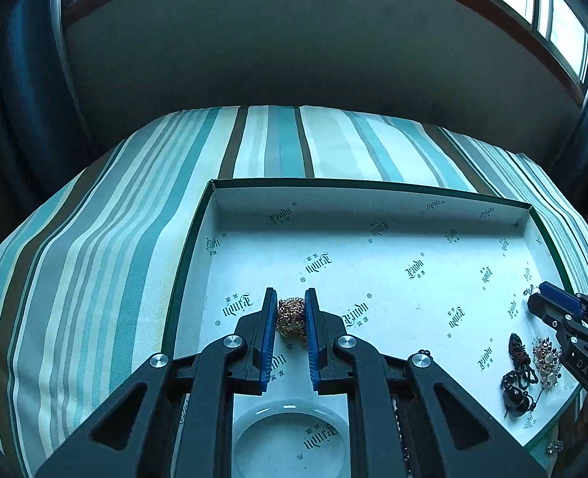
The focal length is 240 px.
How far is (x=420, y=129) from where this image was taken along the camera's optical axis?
0.336 metres

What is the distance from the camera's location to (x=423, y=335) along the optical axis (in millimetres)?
128

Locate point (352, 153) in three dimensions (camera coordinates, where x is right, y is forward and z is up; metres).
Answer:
(0.065, 0.246, 0.094)

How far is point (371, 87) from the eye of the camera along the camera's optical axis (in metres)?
0.504

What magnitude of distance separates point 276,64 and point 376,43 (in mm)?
250

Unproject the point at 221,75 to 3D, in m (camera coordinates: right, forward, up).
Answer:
(-0.174, 0.463, 0.396)

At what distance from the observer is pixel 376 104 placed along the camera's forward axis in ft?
1.780

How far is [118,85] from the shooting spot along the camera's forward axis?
41.3 centimetres

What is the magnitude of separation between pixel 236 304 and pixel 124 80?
2.214 ft

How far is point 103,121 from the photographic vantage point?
1.586ft

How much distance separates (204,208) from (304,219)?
0.072 metres

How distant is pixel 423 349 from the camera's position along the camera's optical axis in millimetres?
122

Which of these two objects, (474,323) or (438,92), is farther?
(438,92)

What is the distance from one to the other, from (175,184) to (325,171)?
6.16 inches

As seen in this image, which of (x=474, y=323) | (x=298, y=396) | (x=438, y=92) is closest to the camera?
(x=298, y=396)

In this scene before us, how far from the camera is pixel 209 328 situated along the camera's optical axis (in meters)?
0.128

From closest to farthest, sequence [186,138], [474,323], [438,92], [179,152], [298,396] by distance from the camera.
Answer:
[298,396] → [474,323] → [179,152] → [186,138] → [438,92]

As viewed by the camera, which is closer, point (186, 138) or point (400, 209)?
point (400, 209)

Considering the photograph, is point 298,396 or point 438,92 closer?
point 298,396

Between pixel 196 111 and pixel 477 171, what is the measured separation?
0.475 metres

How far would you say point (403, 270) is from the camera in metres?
0.157

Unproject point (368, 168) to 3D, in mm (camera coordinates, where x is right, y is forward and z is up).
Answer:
(76, 228, 71)

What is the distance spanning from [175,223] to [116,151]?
9.85 inches
